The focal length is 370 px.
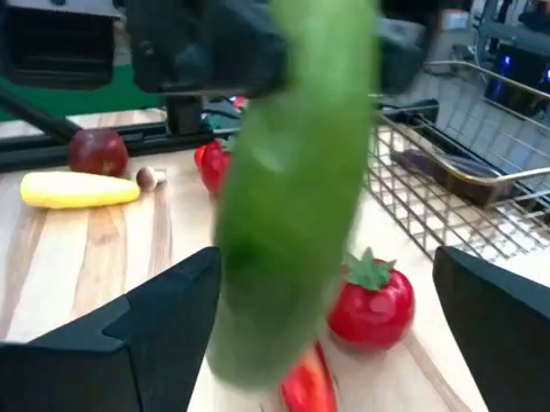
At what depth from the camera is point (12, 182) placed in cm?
49.5

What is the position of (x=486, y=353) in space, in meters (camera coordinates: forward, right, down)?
(0.084, 0.050, 0.035)

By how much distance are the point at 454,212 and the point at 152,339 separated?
0.429m

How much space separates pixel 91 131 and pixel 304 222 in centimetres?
45.0

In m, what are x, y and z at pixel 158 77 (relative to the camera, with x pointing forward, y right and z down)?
(0.139, -0.042, -0.047)

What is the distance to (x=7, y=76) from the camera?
0.455 ft

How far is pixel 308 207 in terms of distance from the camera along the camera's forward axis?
4.02 inches

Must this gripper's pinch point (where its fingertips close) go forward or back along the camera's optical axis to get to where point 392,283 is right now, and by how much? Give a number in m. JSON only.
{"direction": "forward", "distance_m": 0.151}

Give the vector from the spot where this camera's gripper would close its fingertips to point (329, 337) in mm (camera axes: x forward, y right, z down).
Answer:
(187, 25, 87)

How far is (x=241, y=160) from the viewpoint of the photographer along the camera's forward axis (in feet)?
0.366

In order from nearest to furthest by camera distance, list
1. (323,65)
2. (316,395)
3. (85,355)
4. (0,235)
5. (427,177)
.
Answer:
(85,355), (323,65), (316,395), (0,235), (427,177)

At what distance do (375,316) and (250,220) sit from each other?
17.1 centimetres

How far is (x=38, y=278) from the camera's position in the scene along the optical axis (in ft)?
1.164

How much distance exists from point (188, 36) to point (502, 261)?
0.362 meters

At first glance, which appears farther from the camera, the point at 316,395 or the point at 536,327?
the point at 316,395

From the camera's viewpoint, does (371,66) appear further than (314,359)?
No

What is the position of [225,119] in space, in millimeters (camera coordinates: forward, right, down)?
(587, -76, -135)

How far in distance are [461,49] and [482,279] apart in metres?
4.098

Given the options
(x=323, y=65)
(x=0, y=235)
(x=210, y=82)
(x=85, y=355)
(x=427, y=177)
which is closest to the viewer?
(x=85, y=355)

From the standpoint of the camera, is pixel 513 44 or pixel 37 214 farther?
pixel 513 44

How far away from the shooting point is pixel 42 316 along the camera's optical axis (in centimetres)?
32.0

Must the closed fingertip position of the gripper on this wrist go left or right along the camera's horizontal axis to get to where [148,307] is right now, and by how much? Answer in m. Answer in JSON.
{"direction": "left", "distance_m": 0.042}

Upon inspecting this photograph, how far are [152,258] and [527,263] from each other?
37.3cm

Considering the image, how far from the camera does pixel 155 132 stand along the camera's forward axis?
57.6cm

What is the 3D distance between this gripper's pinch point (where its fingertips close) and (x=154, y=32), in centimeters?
10.1

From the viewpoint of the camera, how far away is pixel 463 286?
9.2cm

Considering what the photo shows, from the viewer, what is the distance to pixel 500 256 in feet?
1.188
